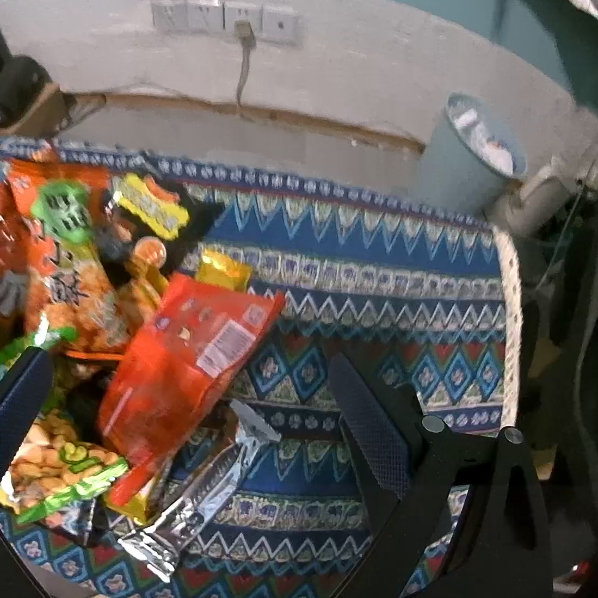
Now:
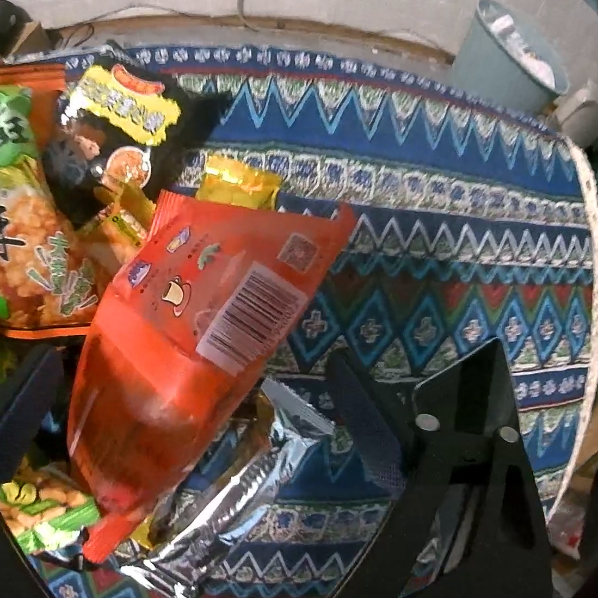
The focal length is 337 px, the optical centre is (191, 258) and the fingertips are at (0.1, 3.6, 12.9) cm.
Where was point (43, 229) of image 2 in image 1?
[100, 289]
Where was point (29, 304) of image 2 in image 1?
[90, 335]
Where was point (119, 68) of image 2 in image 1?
[149, 178]
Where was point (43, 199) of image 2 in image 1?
[101, 270]
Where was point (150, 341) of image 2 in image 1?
[170, 360]
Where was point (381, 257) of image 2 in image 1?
[319, 324]
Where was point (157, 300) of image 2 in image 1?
[174, 337]
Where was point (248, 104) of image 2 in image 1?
[235, 213]
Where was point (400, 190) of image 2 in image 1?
[337, 278]
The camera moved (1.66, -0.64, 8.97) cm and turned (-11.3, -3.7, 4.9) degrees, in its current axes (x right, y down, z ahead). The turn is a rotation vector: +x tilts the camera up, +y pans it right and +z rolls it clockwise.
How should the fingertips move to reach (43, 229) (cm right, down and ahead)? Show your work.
Match in image 1: (100, 289)
Lens distortion: too large to triangulate
Depth by eye ≈ 13.1 cm
Right of the camera ≈ -6.2 cm
Down from the camera ≈ -1.2 cm
From the fingertips = (right, down, depth) - fingertips = (-6.2, -1.2, 13.1) - (0.1, 3.6, 12.9) = (-6.3, -4.8, 0.2) cm
If I closed now, would that point be between the fingertips? no
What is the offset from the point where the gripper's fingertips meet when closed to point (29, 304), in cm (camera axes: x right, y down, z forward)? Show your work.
Match in image 1: (90, 335)
Lens distortion: noticeable, but triangulation still works here
With the camera's turn undone = (90, 335) rotated by (11.3, 3.7, -4.9) degrees = (120, 274)
Parallax in x = 120 - 29 = 91 px
Pixels from centre = 120 - 191 = -71 px
Depth = (focal length * move right - pixels from centre * move ahead) / parallax = (337 * 1.66 - (-71) * 8.97) / 91 = (559.42 - (-636.87)) / 91 = 1196.29 / 91 = 13.1 cm
Right of the camera ≈ -6.8 cm
Down from the camera ≈ 2.0 cm
From the fingertips = (right, down, depth) - fingertips = (-6.8, 2.0, 13.1) - (0.1, 3.6, 12.9) = (-6.9, -1.6, 0.2) cm
If I closed now, would that point be between the fingertips? no
